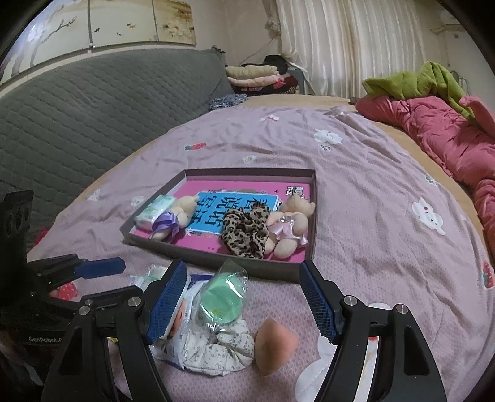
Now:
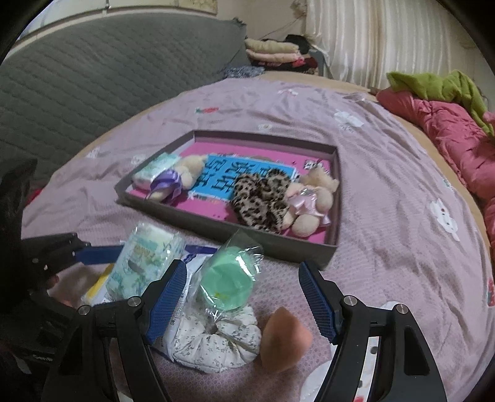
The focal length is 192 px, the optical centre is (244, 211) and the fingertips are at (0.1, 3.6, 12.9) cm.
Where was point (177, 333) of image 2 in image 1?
[185, 345]
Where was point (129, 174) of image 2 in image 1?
[132, 217]
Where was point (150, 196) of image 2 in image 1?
[152, 236]
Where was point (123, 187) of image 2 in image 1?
[128, 229]
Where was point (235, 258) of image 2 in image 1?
[225, 281]
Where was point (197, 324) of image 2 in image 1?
[201, 337]
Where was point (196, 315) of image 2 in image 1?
[200, 330]
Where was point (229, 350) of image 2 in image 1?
[229, 356]
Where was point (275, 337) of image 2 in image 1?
[266, 343]
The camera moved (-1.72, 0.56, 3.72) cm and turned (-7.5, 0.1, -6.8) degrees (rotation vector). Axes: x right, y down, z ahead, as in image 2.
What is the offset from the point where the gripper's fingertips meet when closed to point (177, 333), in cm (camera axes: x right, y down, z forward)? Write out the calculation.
Same point in image 1: (185, 345)
Lens distortion: too large to triangulate
Depth by eye ≈ 11.7 cm
Right of the camera ≈ -5.0 cm
Down from the camera ≈ 9.2 cm
From the fingertips = (right, down, depth) − fingertips = (-5.0, 9.2, 11.7) − (0.1, 3.6, 12.9) = (-5.1, 5.6, -1.2) cm
Between the fingers? no
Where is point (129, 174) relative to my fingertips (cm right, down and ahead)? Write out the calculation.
Same point in image 1: (132, 217)
Lens distortion: too large to triangulate
Depth by eye ≈ 26.5 cm
Right of the camera ≈ -18.5 cm
Down from the camera ≈ -6.0 cm
From the fingertips = (right, down, depth) − fingertips = (-18.5, -6.0, 26.5) − (0.1, 3.6, 12.9) = (-18.6, -9.6, 13.6) cm
Between the fingers? no
